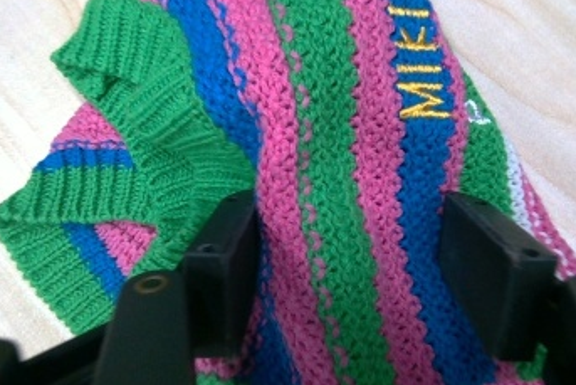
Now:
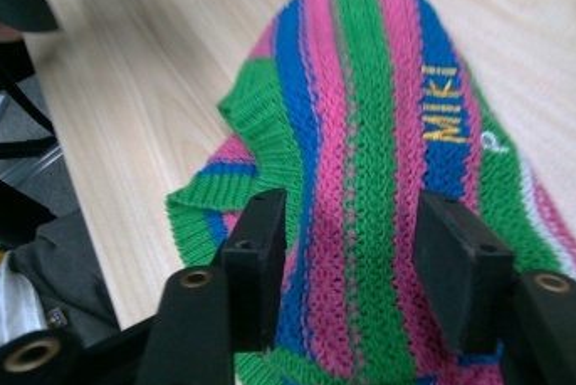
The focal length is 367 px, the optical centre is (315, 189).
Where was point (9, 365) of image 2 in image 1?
on the gripper
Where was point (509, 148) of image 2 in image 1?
moved
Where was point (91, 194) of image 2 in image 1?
out of view
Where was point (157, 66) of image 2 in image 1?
out of view
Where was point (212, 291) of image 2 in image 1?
on the gripper
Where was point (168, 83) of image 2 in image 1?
out of view
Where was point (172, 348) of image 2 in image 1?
on the gripper
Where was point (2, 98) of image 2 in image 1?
out of view
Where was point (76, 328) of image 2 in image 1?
out of view
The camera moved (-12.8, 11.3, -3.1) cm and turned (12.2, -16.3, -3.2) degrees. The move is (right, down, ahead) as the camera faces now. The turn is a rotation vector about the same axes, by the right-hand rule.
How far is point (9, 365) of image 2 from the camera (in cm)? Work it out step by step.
Match in image 1: it moves with the camera, so can't triangulate
Depth by eye ≈ 5.0 cm
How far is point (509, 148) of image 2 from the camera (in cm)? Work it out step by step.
Match in image 1: it moved, so can't triangulate
Depth by eye ≈ 11.9 cm
